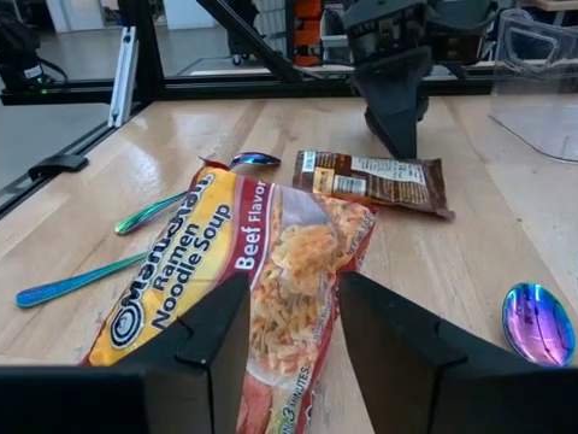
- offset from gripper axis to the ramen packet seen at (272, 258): 0.1 inches left, then 1.0 inches down
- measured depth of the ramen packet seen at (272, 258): 7.1 inches
